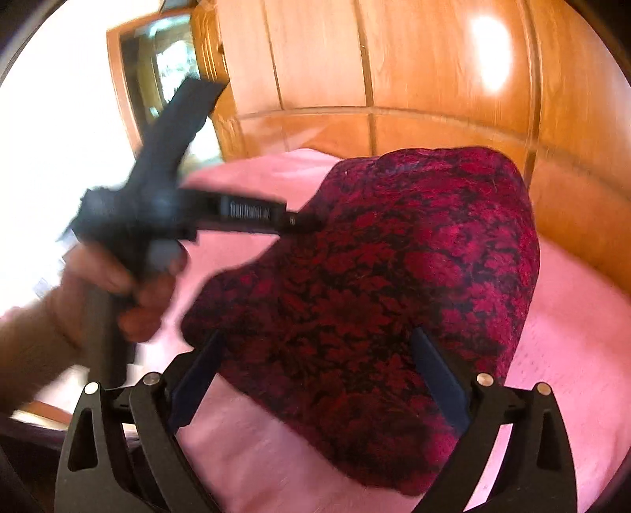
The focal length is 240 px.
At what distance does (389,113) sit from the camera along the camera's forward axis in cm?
46.1

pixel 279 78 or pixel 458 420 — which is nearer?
pixel 458 420

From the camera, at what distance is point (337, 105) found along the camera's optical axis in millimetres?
549

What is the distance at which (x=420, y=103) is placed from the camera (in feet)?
1.289

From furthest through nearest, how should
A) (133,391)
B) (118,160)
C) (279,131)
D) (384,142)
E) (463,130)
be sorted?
(118,160), (279,131), (384,142), (463,130), (133,391)

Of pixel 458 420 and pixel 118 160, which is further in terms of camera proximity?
pixel 118 160

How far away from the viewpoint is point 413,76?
0.361 metres

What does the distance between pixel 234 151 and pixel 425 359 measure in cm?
124.0

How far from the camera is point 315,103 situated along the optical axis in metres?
0.593

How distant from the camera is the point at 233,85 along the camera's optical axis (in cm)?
79.8

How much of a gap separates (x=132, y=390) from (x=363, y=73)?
2.151ft

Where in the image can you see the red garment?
(375, 276)

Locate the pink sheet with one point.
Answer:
(572, 336)

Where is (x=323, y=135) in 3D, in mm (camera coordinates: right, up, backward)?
(37, 387, -647)

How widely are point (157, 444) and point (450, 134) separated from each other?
57.1 cm

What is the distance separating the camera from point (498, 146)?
316 mm

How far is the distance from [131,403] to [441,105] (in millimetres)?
581

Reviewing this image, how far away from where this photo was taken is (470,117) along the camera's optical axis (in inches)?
12.97

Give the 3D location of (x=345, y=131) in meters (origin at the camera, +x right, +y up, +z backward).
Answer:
(0.095, 0.365, -0.584)
